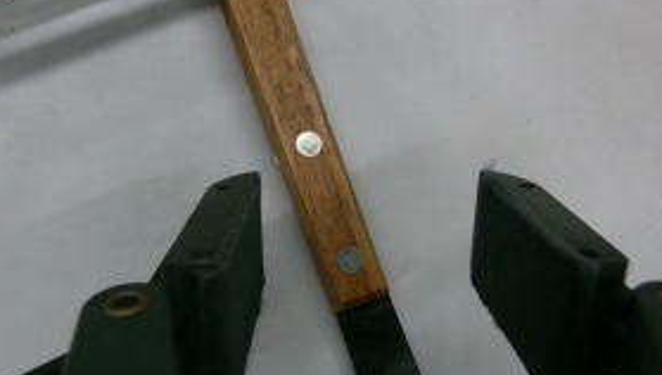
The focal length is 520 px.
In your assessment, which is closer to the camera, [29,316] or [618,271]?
[618,271]

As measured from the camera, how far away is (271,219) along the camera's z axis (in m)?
0.123

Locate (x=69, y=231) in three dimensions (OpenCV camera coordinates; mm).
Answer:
(-59, 10, 116)

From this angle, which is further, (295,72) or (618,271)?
(295,72)

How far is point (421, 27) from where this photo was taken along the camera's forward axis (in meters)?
0.142

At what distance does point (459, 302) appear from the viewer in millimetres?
123

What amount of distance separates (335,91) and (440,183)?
0.036 meters

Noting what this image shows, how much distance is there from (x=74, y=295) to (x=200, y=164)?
0.131 ft

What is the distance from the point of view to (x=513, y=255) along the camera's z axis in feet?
0.271

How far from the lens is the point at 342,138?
0.428 ft

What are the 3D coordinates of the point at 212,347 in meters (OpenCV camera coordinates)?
(-0.016, 0.021, 0.069)

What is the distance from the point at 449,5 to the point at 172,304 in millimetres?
116

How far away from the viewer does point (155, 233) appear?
118 mm

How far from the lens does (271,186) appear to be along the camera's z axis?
0.409 feet

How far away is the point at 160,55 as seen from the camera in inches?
5.12

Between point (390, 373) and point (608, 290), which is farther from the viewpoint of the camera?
point (390, 373)

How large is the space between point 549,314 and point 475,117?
0.240 ft

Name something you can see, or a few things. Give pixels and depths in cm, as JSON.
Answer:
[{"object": "counter", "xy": [634, 46], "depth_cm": 14.9}, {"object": "knife", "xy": [300, 136], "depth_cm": 11.6}]
